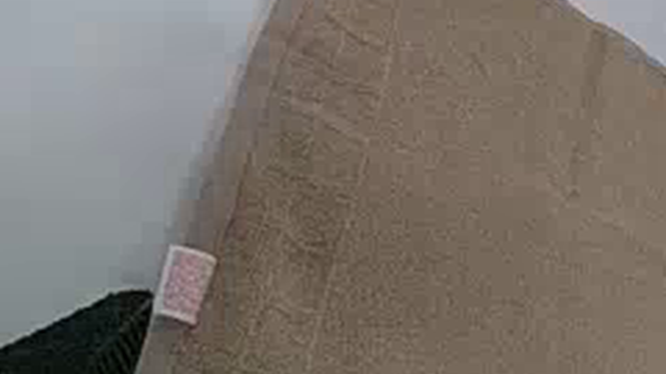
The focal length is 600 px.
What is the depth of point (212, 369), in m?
0.234
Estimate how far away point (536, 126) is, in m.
0.379
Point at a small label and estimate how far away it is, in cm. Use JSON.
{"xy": [184, 283], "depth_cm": 23.9}
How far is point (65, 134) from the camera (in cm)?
23.6
